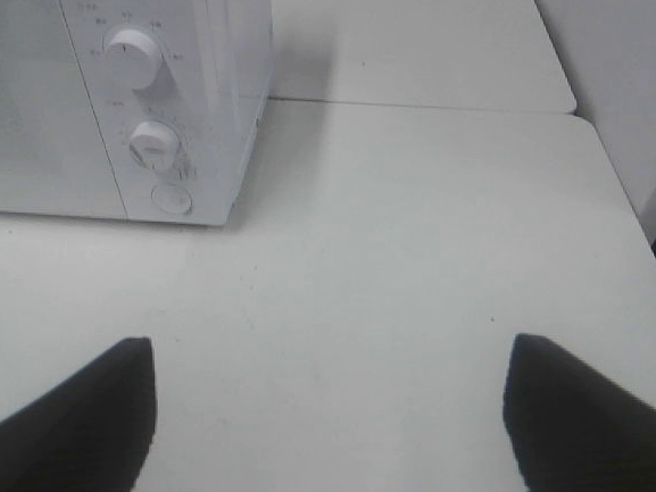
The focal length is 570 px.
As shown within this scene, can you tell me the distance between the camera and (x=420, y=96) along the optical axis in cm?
72.9

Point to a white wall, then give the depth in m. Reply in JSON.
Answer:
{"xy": [638, 81], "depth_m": 0.584}

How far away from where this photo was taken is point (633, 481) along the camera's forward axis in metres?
0.078

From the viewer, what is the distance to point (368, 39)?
0.830 m

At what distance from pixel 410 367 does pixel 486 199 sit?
0.741 feet

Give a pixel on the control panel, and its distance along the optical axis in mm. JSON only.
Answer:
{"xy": [155, 105], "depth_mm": 439}

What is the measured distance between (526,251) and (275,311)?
0.804ft

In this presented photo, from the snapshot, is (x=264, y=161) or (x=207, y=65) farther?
(x=264, y=161)

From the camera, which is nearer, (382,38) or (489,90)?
(489,90)

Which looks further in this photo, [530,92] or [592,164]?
[530,92]

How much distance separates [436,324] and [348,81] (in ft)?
1.308

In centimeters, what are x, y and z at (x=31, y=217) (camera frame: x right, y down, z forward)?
(-29.0, -2.8, 56.1)

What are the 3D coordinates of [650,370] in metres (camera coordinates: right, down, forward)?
(0.254, 0.098, 0.453)

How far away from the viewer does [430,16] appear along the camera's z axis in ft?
2.908

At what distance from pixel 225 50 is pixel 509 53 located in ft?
1.615

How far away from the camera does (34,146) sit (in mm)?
480

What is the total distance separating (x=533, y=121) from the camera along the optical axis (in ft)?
2.284

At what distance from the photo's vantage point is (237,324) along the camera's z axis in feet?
1.556

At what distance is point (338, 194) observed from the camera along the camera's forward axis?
592 millimetres
